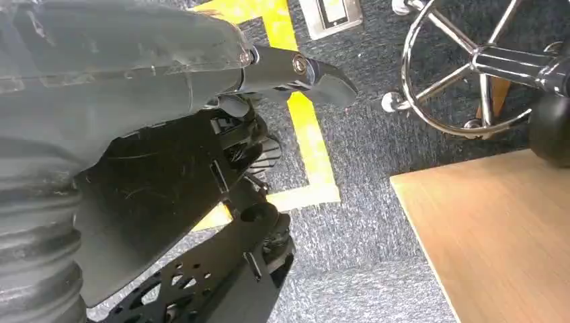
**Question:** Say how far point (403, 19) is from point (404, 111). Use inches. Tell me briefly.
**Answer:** Best guess: 5.8 inches.

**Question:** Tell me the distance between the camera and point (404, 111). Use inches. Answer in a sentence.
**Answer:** I'd estimate 19.8 inches.

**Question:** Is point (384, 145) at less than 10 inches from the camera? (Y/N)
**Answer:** N

